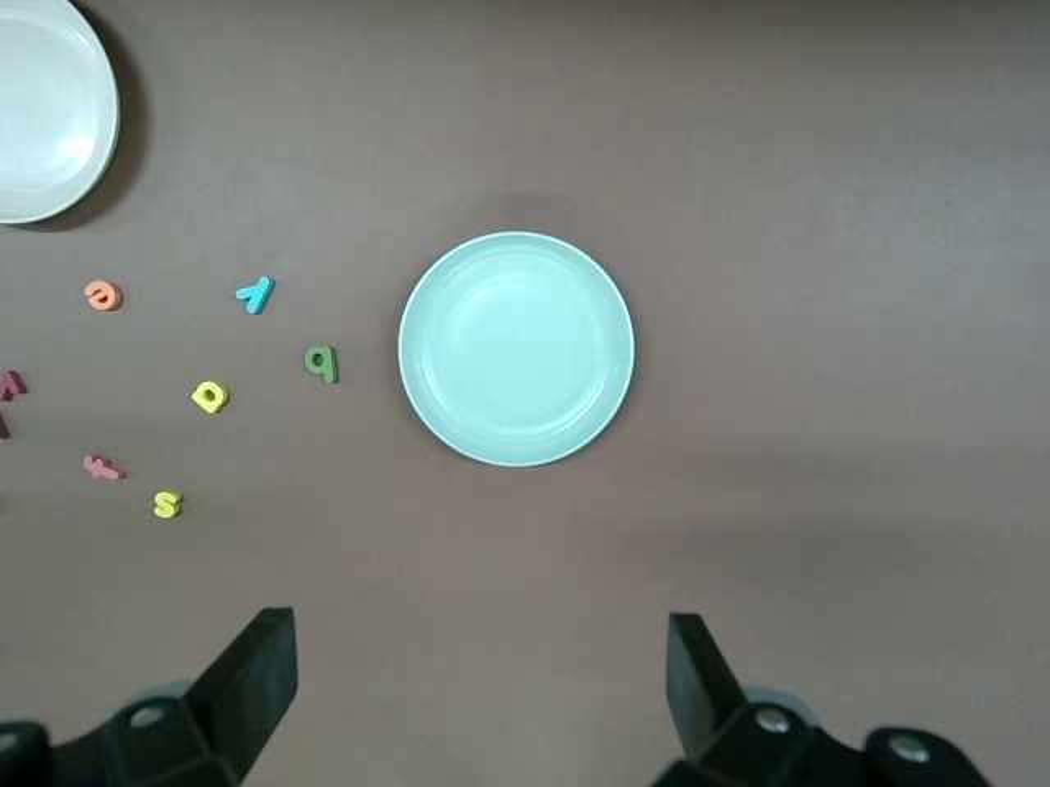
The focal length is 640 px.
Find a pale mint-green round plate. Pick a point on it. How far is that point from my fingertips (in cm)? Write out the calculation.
Where the fingertips would meet: at (487, 627), depth ≈ 16.4 cm
Pale mint-green round plate: at (515, 343), depth ≈ 55.7 cm
Forward = object depth − fingertip depth = 55.7 − 16.4 = 39.3 cm
Right of the fingertips ≈ -0.1 cm
Down from the fingertips ≈ -10.6 cm
Total distance = √(forward² + right² + down²) = √(39.3² + (-0.1)² + (-10.6)²) = 40.7 cm
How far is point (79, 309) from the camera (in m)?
0.56
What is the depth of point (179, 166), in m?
0.55
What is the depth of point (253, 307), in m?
0.56
